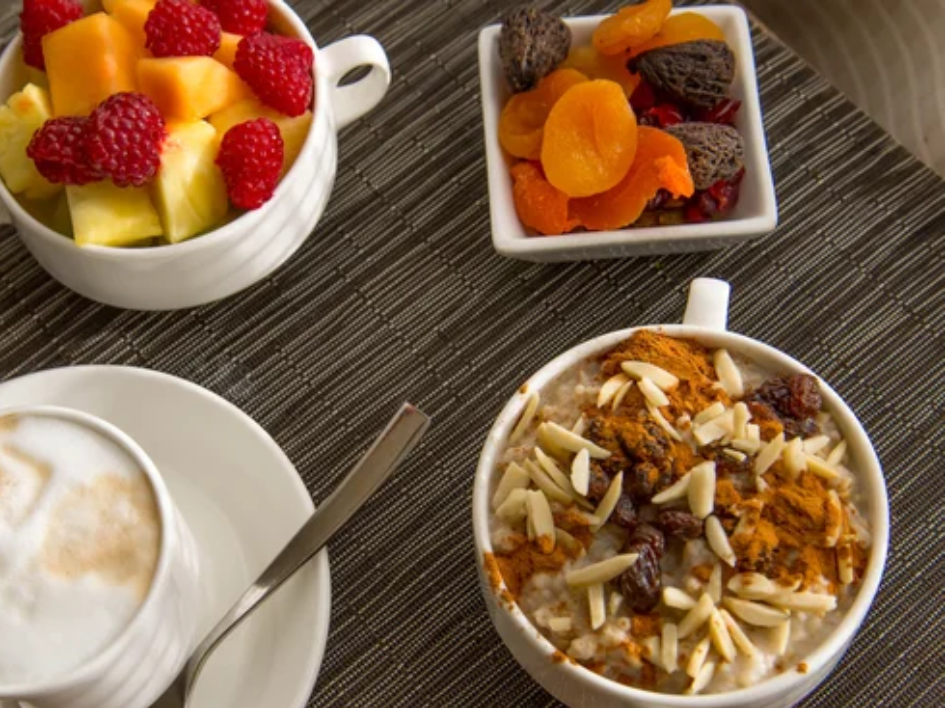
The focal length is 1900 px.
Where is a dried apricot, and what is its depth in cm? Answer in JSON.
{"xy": [639, 184], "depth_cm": 54.5}
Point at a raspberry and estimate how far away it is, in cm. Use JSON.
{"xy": [126, 139], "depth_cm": 49.8}
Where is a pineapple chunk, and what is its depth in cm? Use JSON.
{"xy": [189, 182], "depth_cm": 51.4}
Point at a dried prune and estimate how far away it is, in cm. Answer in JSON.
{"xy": [689, 72], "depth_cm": 55.7}
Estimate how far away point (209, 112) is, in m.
0.525
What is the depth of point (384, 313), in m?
0.571
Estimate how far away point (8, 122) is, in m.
0.527
